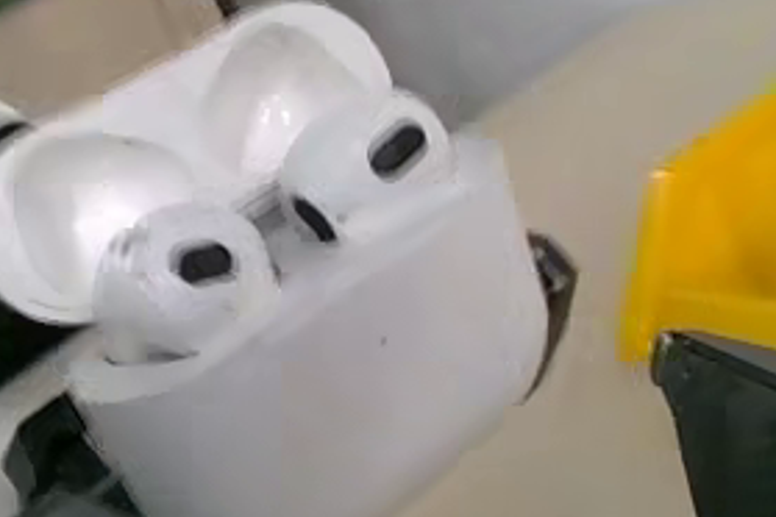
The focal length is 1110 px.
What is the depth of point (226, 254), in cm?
11.9
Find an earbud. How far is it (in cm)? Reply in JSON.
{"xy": [357, 165], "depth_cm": 12.4}
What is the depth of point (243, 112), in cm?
16.1
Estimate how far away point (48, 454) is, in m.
0.180
